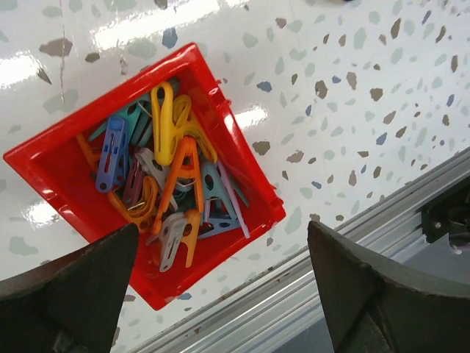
Picture-wise, does getting the orange clothespin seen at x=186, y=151 to the orange clip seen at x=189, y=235 require moving it down or up? down
Suppose the gripper slides to the right. Is it moving away from the orange clip? (yes/no) yes
On which side of the orange clothespin do the gripper's jaws appear in the photo, left or right? right
